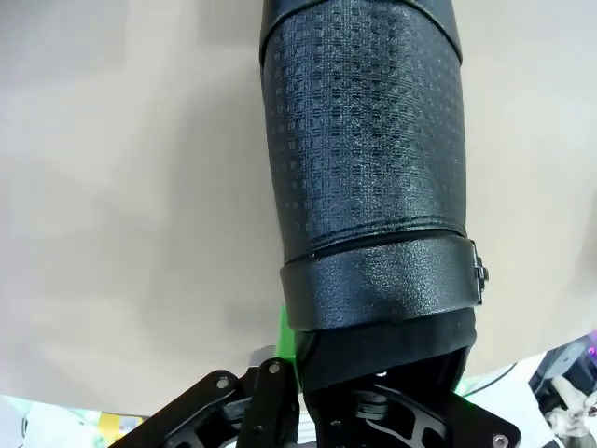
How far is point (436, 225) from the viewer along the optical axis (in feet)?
0.303

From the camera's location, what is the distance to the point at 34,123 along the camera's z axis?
0.125 m

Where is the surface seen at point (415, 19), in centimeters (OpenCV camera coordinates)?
(3.7, -6.6, 8.8)

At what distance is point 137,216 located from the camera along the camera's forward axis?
15.8 cm

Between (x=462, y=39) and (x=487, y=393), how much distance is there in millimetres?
577

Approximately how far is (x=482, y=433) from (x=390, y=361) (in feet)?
0.111

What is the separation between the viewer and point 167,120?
0.138m

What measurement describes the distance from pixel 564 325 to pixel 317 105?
0.367 meters

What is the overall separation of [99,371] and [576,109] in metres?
0.387

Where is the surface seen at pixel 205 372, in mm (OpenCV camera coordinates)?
(-67, 102, 221)

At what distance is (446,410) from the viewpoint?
0.259 feet

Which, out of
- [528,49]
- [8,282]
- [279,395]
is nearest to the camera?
[279,395]

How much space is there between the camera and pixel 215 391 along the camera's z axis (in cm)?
9.5

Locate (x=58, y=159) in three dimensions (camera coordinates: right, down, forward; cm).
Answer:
(-12.0, -3.5, 13.6)

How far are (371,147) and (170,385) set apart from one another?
22.7 cm

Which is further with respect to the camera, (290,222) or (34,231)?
(34,231)

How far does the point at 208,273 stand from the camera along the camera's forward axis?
0.180 m

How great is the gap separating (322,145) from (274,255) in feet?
0.316

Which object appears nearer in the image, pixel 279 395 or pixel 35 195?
pixel 279 395

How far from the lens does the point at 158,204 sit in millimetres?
157

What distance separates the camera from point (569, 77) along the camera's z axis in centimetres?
14.7

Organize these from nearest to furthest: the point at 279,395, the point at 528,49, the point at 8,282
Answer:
the point at 279,395 < the point at 528,49 < the point at 8,282

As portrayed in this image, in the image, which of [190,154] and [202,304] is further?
[202,304]
